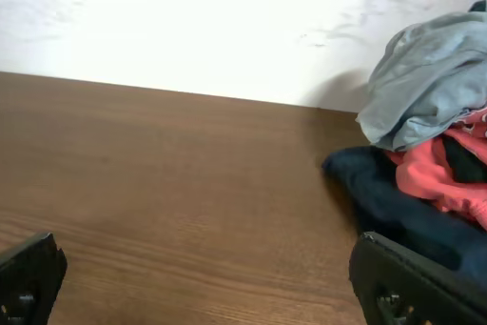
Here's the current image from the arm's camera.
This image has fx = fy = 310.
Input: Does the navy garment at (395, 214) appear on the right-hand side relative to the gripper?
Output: yes
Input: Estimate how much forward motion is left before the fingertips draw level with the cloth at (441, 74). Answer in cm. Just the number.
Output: 24
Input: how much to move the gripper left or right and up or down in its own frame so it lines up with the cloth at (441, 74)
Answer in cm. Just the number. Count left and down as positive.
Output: -23, -3
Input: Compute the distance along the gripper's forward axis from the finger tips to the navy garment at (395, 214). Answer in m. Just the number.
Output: 0.18
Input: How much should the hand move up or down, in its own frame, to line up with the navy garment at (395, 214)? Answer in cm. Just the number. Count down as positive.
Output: 9
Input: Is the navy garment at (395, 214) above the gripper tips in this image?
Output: yes
